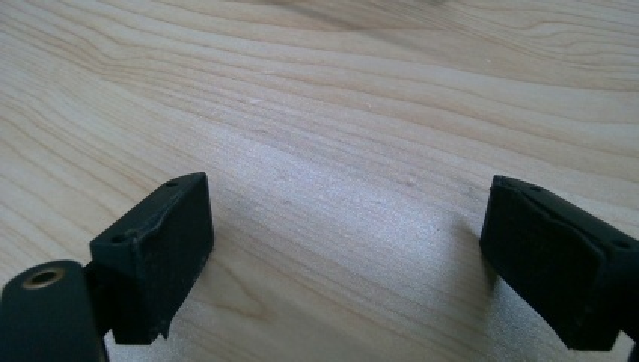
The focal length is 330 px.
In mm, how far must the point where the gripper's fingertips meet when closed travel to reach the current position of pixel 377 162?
17

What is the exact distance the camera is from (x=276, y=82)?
12.9 centimetres

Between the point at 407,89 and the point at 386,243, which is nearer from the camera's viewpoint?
the point at 386,243

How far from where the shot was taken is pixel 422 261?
0.098m

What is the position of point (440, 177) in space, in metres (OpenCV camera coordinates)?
(0.041, -0.001, 0.111)

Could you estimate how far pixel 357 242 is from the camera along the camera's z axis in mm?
101

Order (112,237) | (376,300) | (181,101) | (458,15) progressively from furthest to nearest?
(458,15), (181,101), (376,300), (112,237)

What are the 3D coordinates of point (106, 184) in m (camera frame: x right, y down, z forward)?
(-0.071, 0.001, 0.109)

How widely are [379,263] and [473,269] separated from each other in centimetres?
2.8

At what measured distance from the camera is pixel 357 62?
0.440 ft

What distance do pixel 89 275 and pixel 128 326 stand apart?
13 mm

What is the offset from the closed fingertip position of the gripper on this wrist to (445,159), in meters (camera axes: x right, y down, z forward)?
(0.035, -0.014, 0.002)

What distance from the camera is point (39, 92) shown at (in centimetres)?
12.7

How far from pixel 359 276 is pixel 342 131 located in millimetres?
51

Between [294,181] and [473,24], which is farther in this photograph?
[473,24]

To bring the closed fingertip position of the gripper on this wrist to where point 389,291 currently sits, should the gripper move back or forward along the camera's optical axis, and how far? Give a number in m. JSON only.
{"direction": "back", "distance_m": 0.018}

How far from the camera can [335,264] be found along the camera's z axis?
9.8 cm

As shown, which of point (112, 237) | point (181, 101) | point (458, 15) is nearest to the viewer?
point (112, 237)

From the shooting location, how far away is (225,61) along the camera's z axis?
0.135 m

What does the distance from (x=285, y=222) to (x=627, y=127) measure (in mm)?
129

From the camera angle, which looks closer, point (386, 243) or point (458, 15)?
point (386, 243)

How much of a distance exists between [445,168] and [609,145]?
0.061 metres

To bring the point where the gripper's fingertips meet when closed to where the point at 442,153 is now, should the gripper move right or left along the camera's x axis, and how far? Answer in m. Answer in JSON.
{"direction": "right", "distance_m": 0.035}

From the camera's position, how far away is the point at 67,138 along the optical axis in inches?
4.63

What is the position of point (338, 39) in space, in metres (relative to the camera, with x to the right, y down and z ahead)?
(0.008, -0.060, 0.140)

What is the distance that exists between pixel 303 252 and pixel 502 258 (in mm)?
54

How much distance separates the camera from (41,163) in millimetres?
113
